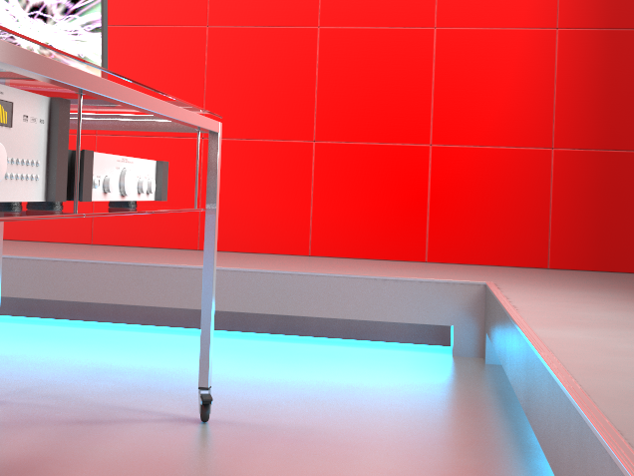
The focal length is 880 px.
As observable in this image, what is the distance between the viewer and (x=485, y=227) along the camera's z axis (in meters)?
3.77

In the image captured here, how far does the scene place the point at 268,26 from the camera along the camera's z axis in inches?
151

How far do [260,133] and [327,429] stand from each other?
208cm

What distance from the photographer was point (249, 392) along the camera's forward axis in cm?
232

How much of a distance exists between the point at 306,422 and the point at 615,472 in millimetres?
1119

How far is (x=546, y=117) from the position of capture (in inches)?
147

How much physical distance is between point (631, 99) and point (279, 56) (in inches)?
58.2

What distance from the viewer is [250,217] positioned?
3886 mm

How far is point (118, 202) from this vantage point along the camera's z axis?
5.40 feet

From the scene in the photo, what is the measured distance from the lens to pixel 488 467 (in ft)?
5.87

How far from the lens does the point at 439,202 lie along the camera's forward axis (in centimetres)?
379

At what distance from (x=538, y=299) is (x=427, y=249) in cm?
128

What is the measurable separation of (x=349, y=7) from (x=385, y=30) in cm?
19

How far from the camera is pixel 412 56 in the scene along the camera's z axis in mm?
3772

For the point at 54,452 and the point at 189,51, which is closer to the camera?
the point at 54,452

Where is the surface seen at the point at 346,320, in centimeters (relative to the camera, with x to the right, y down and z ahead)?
(11, 30, 325)

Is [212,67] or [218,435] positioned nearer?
[218,435]

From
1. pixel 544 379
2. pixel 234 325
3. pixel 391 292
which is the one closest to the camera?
pixel 544 379

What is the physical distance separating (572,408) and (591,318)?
948 mm

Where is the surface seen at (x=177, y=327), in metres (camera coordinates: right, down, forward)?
(-0.52, 0.34, 3.32)

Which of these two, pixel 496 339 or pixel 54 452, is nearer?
pixel 54 452

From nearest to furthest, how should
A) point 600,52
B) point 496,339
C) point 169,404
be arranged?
point 169,404
point 496,339
point 600,52

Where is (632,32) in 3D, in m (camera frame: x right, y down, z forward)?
(1.29, -0.84, 3.67)
